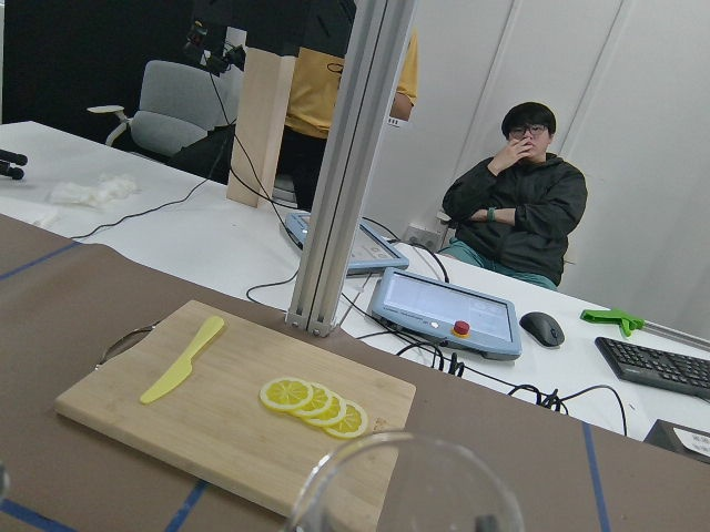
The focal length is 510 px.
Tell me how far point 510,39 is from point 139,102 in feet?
5.83

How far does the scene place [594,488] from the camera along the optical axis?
1.937ft

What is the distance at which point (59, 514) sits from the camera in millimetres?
419

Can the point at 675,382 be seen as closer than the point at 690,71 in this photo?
Yes

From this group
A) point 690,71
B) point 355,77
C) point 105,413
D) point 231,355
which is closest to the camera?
point 105,413

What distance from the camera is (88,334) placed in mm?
622

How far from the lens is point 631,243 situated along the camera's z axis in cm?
243.4

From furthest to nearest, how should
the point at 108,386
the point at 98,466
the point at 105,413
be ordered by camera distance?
the point at 108,386, the point at 105,413, the point at 98,466

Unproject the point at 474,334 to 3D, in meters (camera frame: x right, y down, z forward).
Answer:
(0.227, 0.135, 0.988)

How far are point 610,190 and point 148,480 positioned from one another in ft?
7.89

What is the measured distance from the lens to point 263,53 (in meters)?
1.23

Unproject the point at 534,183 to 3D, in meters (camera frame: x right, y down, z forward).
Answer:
(0.699, -0.318, 2.018)

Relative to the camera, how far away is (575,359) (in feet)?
3.43

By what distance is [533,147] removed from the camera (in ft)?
6.65

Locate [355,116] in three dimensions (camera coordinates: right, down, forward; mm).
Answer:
(-1, -171, 595)

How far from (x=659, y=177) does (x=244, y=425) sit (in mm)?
2381

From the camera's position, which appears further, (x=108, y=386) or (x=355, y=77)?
(x=355, y=77)

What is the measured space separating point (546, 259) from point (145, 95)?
1937 mm

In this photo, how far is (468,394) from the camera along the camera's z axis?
693 millimetres

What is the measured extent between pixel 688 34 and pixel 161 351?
7.949 ft

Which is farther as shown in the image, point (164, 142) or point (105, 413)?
point (164, 142)

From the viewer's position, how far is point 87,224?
1.08 m

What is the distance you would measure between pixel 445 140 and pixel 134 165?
58.37 inches
